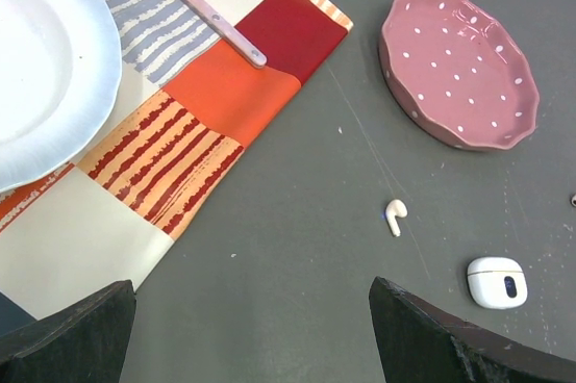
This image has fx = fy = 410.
Input: If the robot picked up the placemat at pixel (98, 222), would it need to carry it left or right to reach the pink dish at pixel (456, 73)?
1) right 2) left
Output: 1
Input: Need to move the gripper toward the earbud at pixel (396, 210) — which way sideways should it go?
1) right 2) left
Output: 1
Input: Tell me whether the placemat at pixel (98, 222) has to head closer to the camera or farther from the camera to reach the pink dish at pixel (456, 73).
1) closer 2) farther
Output: 2
Input: Starting at the placemat at pixel (98, 222) in the picture, would you move down or up to reach the pink dish at pixel (456, 73)?
1) down 2) up
Output: 2
Input: To put the earbud at the pink dish at pixel (456, 73), which way in the frame must it move? Choose up or down.
1) up 2) down
Output: 1
